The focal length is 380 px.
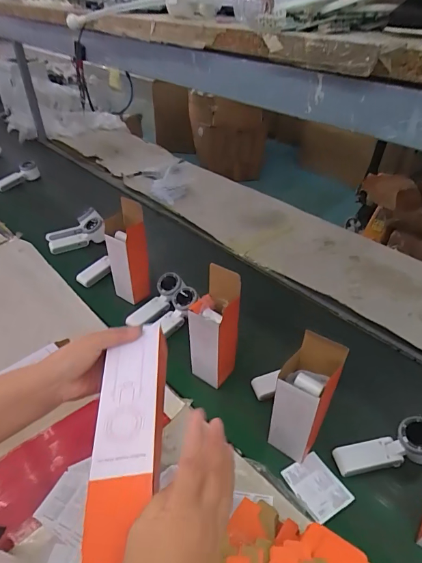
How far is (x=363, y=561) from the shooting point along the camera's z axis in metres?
0.374

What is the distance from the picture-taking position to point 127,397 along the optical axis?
0.407 meters

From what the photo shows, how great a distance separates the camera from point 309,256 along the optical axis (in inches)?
43.63

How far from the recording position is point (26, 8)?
1.574 ft

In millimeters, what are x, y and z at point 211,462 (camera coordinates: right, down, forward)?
(0, 151, 319)

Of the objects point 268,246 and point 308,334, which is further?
point 268,246

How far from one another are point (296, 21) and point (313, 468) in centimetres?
60.3

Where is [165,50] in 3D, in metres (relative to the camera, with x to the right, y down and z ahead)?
(-0.040, -0.205, 0.340)

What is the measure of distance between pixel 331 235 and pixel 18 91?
1463 millimetres

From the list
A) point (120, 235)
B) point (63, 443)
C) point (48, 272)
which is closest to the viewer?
point (63, 443)

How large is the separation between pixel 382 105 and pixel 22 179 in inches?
56.58

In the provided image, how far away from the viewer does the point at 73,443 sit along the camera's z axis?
0.622 m

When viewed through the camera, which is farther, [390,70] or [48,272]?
[48,272]

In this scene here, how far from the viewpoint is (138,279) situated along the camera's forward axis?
914 millimetres

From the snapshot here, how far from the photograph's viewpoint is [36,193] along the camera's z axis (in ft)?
4.579

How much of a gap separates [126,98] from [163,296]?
1725 millimetres

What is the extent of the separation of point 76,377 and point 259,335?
0.472m

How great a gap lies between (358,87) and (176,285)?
0.680 m

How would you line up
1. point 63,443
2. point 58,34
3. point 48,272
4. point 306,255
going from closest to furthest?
point 58,34 < point 63,443 < point 48,272 < point 306,255

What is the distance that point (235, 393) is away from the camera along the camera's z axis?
0.725 m

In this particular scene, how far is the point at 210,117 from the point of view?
2.570m

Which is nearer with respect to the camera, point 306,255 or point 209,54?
point 209,54

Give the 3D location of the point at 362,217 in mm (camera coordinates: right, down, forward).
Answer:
(896, -377, 2258)
